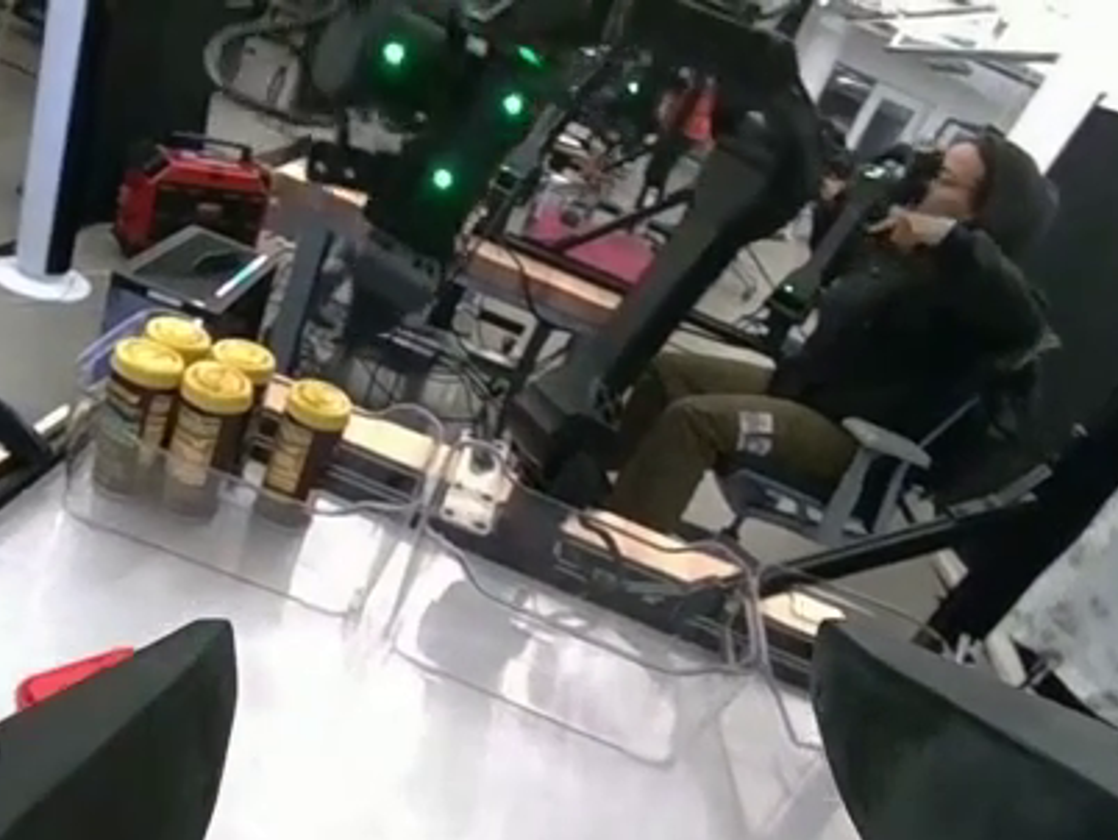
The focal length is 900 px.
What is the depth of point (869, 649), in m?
0.094
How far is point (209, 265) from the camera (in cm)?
204.2
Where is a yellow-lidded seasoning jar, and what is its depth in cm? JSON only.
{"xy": [132, 426], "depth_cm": 63.8}
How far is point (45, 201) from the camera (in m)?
2.811
